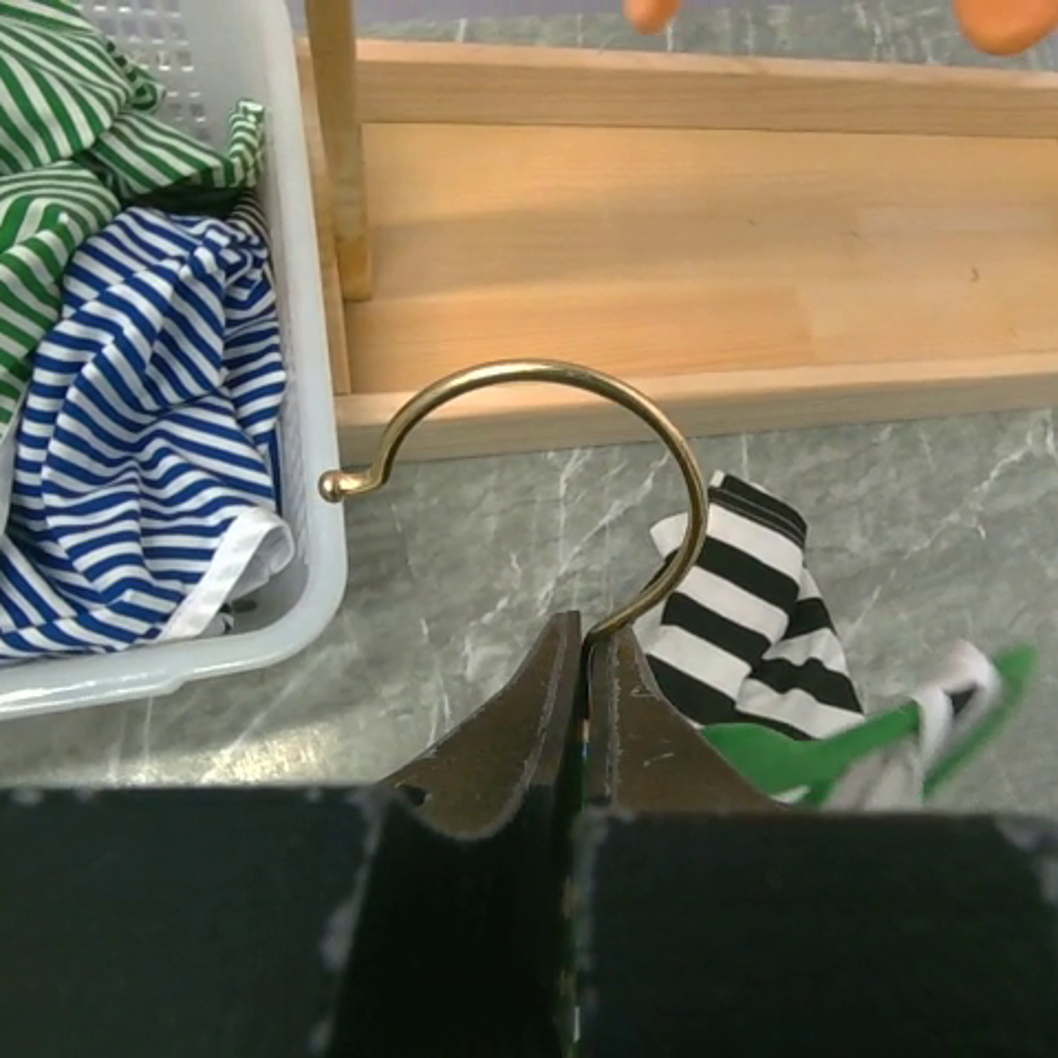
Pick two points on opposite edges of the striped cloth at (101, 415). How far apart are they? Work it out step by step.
Physical span ≈ 15.0 cm
Edge pixels: (93, 236), (113, 648)
Apparent span = sqrt((113 - 93)^2 + (648 - 236)^2) = 412 px
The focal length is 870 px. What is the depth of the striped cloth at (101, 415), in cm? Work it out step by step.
Distance from the camera = focal length * physical span / apparent span = 870 * 15.0 / 412 = 31.7 cm
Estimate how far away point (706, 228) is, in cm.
55.2
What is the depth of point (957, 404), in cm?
53.8
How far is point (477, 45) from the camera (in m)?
0.50
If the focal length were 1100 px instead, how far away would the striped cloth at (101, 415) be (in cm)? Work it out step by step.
Distance from the camera = focal length * physical span / apparent span = 1100 * 15.0 / 412 = 40.0 cm
